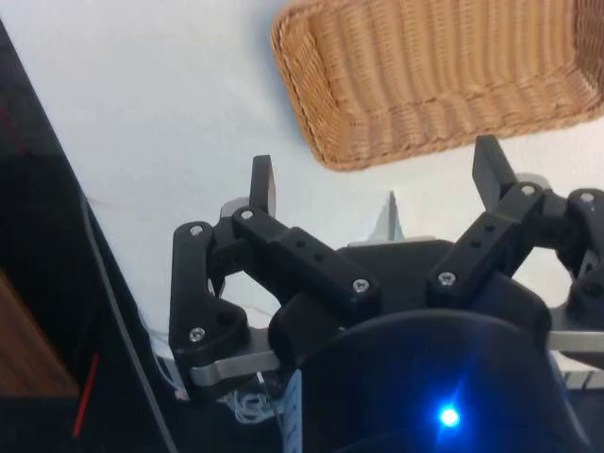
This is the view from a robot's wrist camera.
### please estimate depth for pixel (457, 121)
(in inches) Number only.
23

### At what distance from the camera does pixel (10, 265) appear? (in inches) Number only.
70

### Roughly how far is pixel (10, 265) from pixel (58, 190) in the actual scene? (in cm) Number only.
38

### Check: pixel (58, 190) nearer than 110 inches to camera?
Yes.

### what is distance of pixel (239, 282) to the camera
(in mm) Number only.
844

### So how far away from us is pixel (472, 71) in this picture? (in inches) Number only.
22

